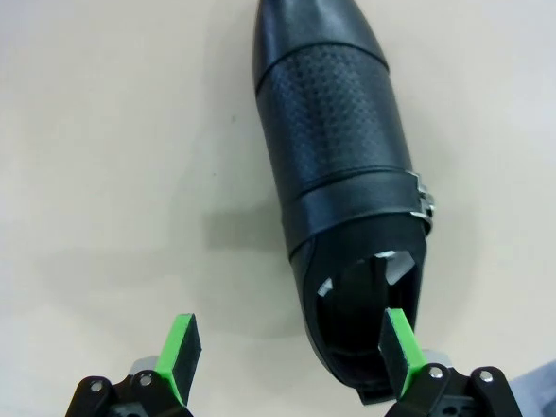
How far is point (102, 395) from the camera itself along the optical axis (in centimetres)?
7.9

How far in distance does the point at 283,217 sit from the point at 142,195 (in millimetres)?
112

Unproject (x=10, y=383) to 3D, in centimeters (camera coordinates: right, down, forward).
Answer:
(-33.1, 21.0, 28.9)

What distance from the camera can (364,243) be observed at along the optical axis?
15.0cm

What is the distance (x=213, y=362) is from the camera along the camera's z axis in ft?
0.924

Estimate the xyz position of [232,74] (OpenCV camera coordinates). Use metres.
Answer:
(-0.030, -0.089, 0.215)

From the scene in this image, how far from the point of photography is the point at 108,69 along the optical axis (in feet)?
0.682

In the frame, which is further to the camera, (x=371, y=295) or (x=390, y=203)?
(x=371, y=295)

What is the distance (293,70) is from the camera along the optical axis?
172mm

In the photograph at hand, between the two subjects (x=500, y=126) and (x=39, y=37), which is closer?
(x=39, y=37)

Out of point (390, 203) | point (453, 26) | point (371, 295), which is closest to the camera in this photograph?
point (390, 203)

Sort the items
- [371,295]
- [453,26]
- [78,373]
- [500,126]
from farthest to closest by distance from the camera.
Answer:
[78,373] → [500,126] → [453,26] → [371,295]

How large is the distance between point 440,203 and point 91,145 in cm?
26.7

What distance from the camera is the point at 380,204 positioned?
14.9 cm

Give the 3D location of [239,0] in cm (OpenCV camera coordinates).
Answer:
(-2.6, -13.9, 20.0)

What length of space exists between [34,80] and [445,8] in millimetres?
314

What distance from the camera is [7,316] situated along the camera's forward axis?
261mm

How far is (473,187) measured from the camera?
24.6cm

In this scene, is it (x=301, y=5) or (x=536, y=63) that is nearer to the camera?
(x=301, y=5)

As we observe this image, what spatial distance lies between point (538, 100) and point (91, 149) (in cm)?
36.3

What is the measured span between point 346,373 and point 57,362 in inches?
11.53

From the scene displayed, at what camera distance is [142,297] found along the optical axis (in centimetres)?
25.9

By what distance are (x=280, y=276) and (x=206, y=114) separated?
0.427 feet
